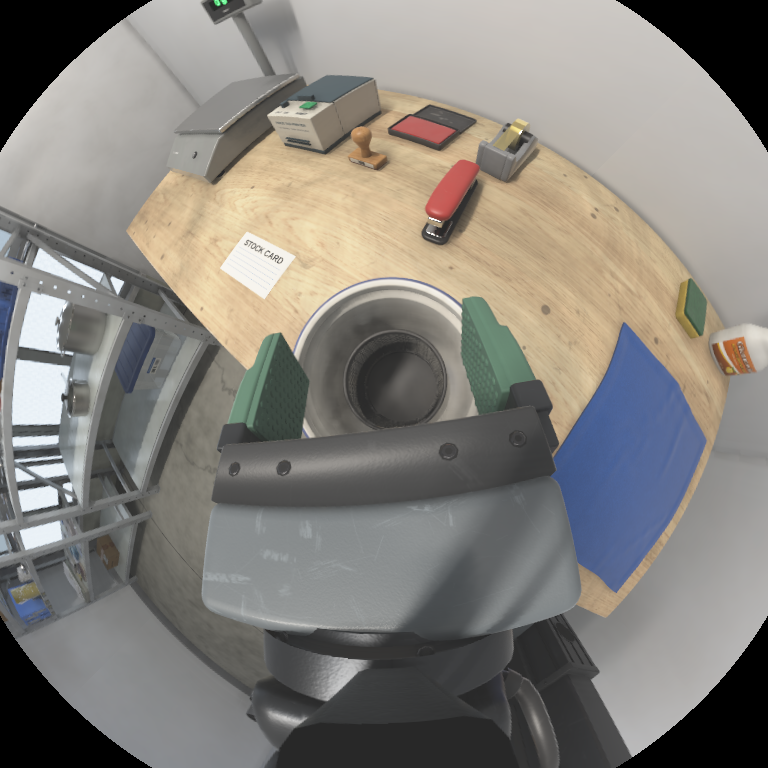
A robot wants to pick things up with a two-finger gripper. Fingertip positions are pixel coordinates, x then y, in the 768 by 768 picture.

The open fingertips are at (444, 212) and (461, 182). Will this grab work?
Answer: No

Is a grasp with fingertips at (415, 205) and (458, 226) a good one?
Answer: No

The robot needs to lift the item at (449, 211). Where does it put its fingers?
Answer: [[430, 187], [476, 206]]

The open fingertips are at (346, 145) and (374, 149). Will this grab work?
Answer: Yes

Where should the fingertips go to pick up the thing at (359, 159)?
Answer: [[346, 143], [380, 145]]

